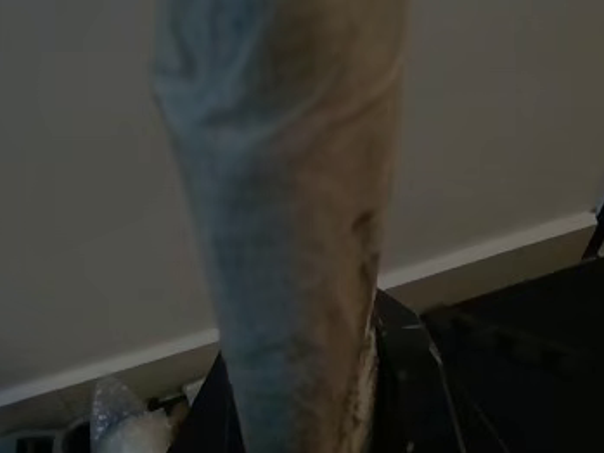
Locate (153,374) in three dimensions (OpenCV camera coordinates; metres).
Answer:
(-0.145, 0.145, 0.680)

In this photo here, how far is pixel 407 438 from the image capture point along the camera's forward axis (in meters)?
0.067

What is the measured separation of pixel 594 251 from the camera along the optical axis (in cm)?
84.7

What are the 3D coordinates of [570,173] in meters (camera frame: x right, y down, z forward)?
(0.285, -0.056, 0.753)

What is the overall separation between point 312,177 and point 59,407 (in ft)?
2.216

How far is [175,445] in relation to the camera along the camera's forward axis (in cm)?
7.2

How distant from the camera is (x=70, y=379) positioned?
2.136 ft

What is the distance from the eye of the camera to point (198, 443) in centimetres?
7.0

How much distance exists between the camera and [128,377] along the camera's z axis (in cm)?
67.1

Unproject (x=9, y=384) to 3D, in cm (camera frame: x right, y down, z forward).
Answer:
(-26.9, 14.6, 63.5)

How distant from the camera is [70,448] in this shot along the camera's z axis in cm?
66.7

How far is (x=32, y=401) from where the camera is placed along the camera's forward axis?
0.646 m

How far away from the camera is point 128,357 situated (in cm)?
66.6
